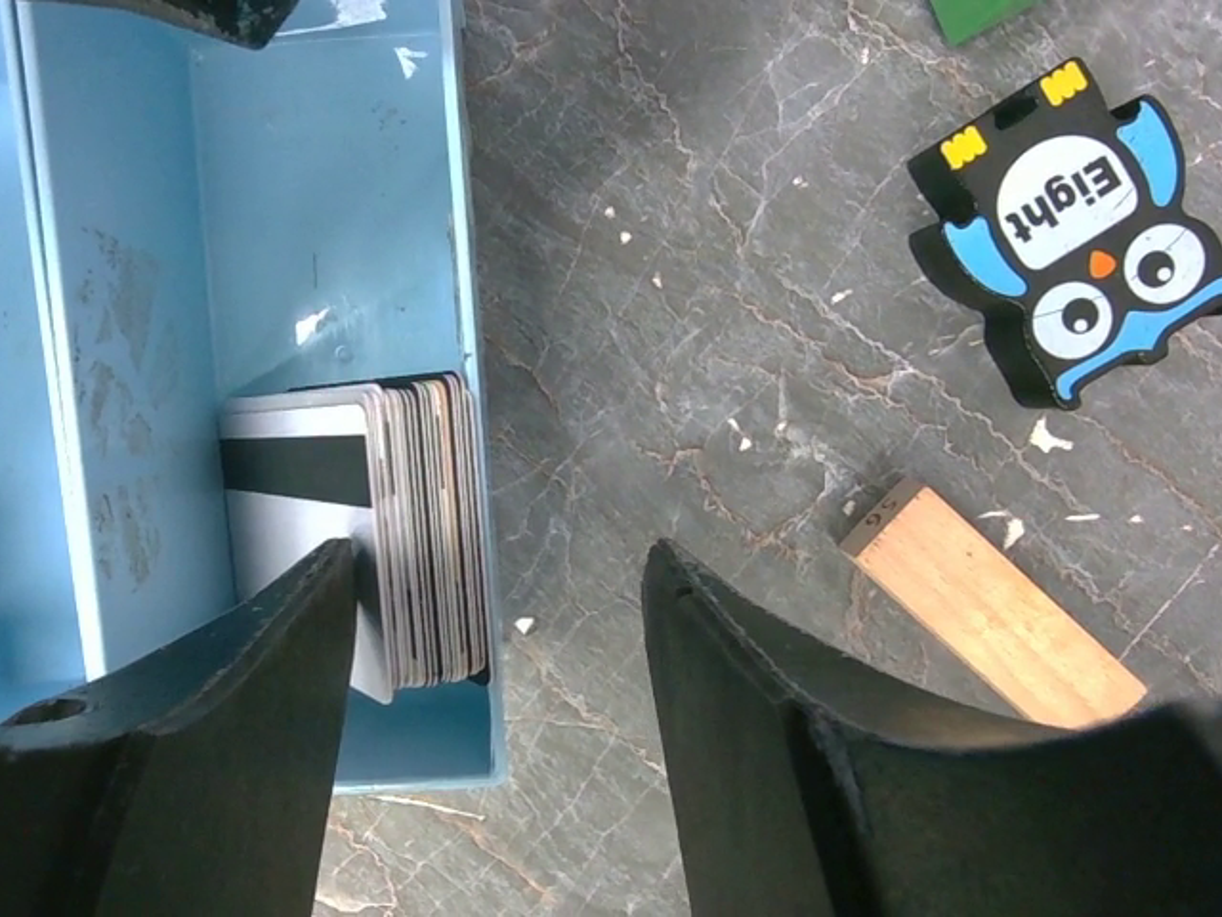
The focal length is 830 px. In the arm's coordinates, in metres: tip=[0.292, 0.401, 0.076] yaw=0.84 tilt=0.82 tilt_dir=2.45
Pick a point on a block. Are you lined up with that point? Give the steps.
Block: pixel (919, 549)
Going straight down, the gripper lands at: (498, 554)
Offset right in the picture ≈ 0.099 m
Offset up in the picture ≈ -0.007 m
Picture right, in the arm's axes = (cos(yaw), sin(yaw)) = (cos(0.84), sin(0.84)) = (0.667, 0.745)
Picture up, in the arm's axes = (-sin(yaw), cos(yaw)) = (-0.745, 0.667)
Move = offset right * picture right + offset up * picture up = 0.099 * (0.667, 0.745) + (-0.007) * (-0.745, 0.667) = (0.071, 0.069) m
New position = tip + move = (0.292, 0.401) + (0.071, 0.069) = (0.363, 0.470) m
Distance to move = sqrt(0.071^2 + 0.069^2) = 0.099 m
Lined up (within 0.02 m)? 0.099 >= 0.02, so no
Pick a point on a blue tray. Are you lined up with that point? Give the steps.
Blue tray: pixel (48, 201)
Going straight down, the gripper lands at: (498, 554)
Offset right in the picture ≈ -0.077 m
Offset up in the picture ≈ 0.062 m
Picture right, in the arm's axes = (cos(yaw), sin(yaw)) = (cos(0.84), sin(0.84)) = (0.667, 0.745)
Picture up, in the arm's axes = (-sin(yaw), cos(yaw)) = (-0.745, 0.667)
Move = offset right * picture right + offset up * picture up = -0.077 * (0.667, 0.745) + 0.062 * (-0.745, 0.667) = (-0.098, -0.016) m
New position = tip + move = (0.292, 0.401) + (-0.098, -0.016) = (0.194, 0.385) m
Distance to move = sqrt((-0.098)^2 + (-0.016)^2) = 0.099 m
Lined up (within 0.02 m)? 0.099 >= 0.02, so no
